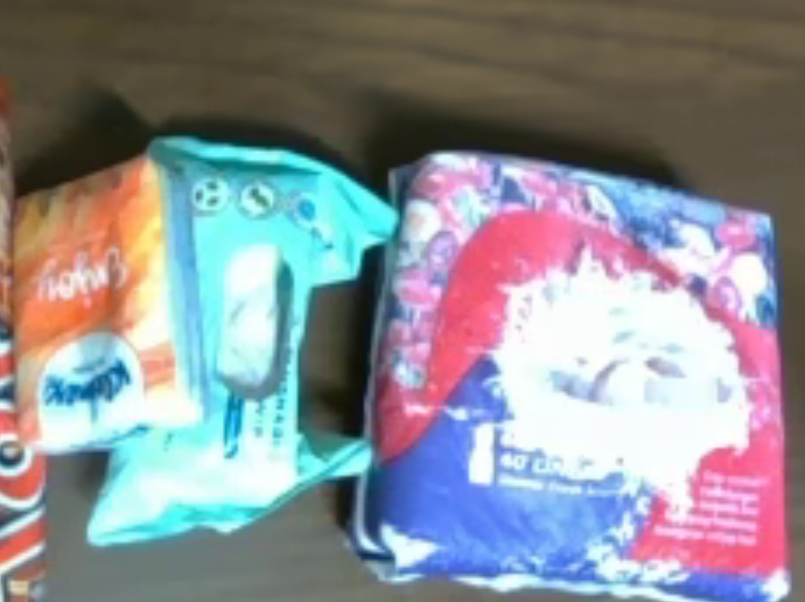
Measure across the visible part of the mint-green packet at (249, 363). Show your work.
True span ≈ 11.4 cm
Edge pixels: (223, 529), (283, 152)
Span in the image = √((283 - 223)² + (529 - 152)²) = 382 px
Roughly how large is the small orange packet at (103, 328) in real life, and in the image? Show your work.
True span ≈ 7.4 cm
Edge pixels: (92, 176), (112, 441)
Span in the image = √((112 - 92)² + (441 - 176)²) = 266 px
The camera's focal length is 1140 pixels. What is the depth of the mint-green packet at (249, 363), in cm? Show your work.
Depth = focal length × true span / span in the image = 1140 × 11.4 / 382 = 34.0 cm
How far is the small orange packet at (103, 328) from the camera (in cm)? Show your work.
Depth = focal length × true span / span in the image = 1140 × 7.4 / 266 = 31.7 cm
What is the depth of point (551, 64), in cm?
42.8
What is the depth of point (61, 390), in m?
0.31
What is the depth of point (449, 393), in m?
0.32
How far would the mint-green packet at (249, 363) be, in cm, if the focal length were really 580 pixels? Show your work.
Depth = focal length × true span / span in the image = 580 × 11.4 / 382 = 17.3 cm
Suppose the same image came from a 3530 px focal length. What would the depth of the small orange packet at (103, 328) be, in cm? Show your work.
Depth = focal length × true span / span in the image = 3530 × 7.4 / 266 = 98.2 cm
